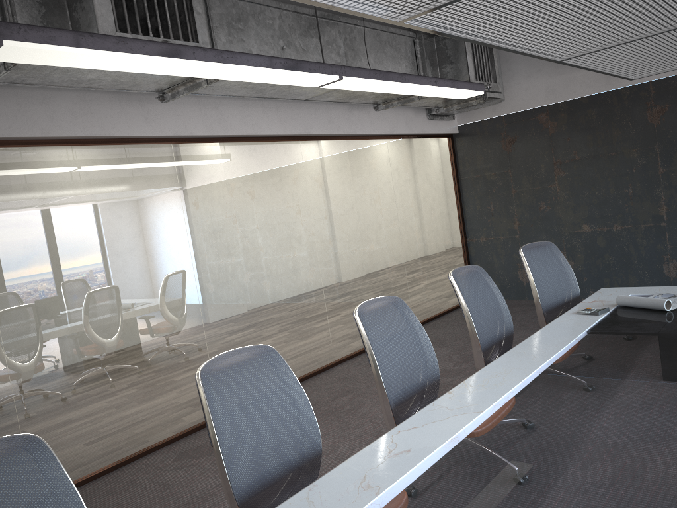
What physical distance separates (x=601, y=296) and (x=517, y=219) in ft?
12.9

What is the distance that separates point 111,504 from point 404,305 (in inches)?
92.4

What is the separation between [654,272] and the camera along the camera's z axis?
7.01m

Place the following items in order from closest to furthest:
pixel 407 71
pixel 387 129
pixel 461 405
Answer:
pixel 461 405
pixel 407 71
pixel 387 129

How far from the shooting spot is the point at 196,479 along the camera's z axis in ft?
13.0

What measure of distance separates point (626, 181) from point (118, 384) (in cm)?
605

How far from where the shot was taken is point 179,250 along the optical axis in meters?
4.89

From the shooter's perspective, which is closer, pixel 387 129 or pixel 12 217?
pixel 12 217

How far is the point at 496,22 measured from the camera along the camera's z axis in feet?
7.92

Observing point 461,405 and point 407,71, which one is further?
point 407,71

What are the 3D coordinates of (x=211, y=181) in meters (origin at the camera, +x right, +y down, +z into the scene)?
(-1.12, -0.64, 5.18)

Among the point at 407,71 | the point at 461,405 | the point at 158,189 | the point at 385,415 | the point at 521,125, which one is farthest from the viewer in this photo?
the point at 521,125

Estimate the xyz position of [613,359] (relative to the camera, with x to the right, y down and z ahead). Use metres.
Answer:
(1.32, 0.51, 2.81)

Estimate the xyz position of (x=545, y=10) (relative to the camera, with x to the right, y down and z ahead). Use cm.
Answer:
(83, -97, 235)

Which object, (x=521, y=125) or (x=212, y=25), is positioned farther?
(x=521, y=125)

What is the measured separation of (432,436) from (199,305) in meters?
3.18

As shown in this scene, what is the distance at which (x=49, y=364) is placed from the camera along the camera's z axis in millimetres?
4043

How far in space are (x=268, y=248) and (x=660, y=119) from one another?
4732 mm

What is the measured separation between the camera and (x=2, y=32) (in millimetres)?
2186

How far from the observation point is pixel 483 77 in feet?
20.4

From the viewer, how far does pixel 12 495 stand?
1605 millimetres

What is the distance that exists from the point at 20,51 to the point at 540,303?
11.6ft

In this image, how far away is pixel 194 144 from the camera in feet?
16.6
